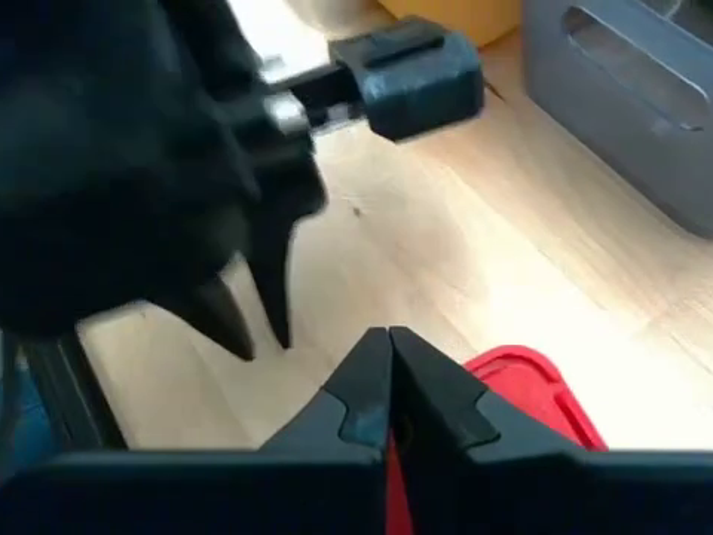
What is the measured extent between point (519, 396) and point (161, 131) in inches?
3.64

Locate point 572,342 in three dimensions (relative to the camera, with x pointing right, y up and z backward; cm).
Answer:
(8.4, -2.9, -18.7)

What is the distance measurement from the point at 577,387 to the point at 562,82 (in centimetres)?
12.1

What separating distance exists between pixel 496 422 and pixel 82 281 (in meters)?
0.069

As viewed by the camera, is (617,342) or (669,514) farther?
(617,342)

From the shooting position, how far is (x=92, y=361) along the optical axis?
9.28 inches

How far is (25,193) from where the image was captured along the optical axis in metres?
0.066

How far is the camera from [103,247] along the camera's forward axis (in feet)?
0.250

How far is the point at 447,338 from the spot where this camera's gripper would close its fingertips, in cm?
9.5

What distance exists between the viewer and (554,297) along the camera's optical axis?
0.195 m

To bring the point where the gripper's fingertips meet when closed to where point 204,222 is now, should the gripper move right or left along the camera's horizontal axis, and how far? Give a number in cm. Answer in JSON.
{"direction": "left", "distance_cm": 3.4}

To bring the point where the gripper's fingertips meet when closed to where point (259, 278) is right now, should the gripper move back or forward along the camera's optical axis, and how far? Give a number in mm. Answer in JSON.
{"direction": "forward", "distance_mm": 52}

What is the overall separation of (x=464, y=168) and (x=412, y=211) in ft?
0.104

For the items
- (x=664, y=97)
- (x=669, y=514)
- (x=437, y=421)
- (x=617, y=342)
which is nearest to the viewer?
(x=669, y=514)

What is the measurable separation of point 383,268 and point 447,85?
105mm

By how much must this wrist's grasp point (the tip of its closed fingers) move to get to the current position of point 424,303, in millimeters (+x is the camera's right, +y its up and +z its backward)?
(20, 3, -97)

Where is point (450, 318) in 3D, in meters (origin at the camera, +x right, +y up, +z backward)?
(0.039, -0.021, -0.201)

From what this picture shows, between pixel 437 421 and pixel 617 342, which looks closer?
pixel 437 421

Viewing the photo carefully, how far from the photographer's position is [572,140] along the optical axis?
0.216 metres

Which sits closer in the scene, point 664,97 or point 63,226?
point 63,226

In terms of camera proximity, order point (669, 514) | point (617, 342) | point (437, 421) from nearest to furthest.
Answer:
point (669, 514), point (437, 421), point (617, 342)

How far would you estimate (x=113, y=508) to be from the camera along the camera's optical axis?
0.112 feet

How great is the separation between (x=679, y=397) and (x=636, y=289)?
0.137ft

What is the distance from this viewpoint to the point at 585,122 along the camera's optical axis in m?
0.200

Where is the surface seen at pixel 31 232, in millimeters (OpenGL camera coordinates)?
(-48, 5, -70)

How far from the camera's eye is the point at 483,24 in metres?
0.219

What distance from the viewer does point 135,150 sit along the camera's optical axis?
6.8cm
